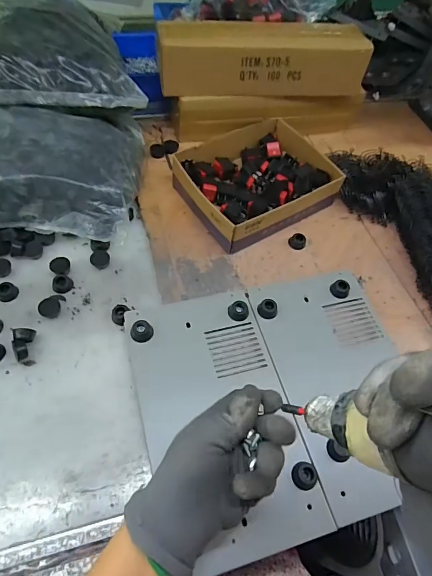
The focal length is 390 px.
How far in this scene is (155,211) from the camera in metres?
0.568

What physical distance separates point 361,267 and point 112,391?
1.227 ft

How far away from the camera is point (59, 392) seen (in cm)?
42.3

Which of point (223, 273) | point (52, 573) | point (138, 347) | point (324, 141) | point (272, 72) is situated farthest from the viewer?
point (324, 141)

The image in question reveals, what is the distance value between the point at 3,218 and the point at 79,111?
199mm

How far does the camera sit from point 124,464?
0.386 meters

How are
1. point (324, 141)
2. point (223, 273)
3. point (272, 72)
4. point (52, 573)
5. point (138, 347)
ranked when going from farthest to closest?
point (324, 141) > point (272, 72) > point (223, 273) > point (138, 347) > point (52, 573)

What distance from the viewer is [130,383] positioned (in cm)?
42.9

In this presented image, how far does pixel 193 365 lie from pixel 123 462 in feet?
0.396

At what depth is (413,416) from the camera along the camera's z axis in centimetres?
16.4

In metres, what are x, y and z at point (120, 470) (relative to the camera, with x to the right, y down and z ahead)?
(-0.094, 0.180, 0.384)

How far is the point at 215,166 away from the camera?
1.948ft

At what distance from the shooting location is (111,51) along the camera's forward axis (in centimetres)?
57.9

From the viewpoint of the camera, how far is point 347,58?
570 mm

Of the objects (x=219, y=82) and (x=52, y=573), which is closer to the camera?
(x=52, y=573)

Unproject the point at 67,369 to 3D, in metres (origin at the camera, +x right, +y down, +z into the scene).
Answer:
(-0.168, 0.092, 0.437)

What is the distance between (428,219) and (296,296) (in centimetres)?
26.3

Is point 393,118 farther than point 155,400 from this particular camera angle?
Yes

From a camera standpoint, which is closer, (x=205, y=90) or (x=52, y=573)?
(x=52, y=573)

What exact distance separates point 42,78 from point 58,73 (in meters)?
0.022

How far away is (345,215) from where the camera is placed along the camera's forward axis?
23.55 inches

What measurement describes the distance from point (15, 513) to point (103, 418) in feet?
0.362

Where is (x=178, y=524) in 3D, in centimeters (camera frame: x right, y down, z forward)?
(-2.6, 16.2, 26.6)
